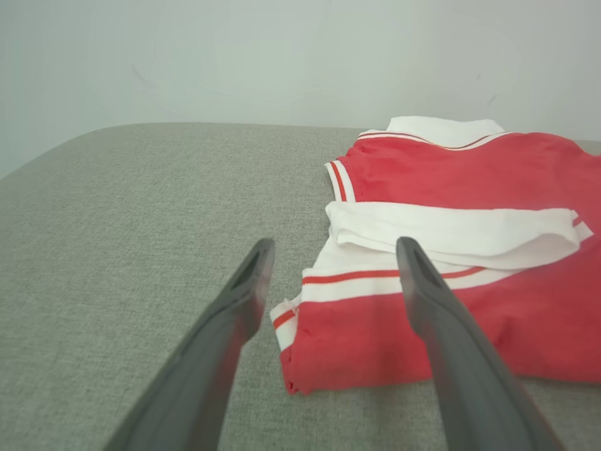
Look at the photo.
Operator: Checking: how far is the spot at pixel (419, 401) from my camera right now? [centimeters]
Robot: 11.9 centimeters
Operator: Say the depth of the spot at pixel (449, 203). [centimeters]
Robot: 21.1 centimeters
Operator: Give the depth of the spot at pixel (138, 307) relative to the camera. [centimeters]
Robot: 16.7 centimeters
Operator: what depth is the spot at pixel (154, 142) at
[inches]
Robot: 13.5 inches
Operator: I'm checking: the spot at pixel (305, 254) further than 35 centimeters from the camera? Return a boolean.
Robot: false
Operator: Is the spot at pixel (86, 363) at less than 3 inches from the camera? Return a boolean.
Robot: false
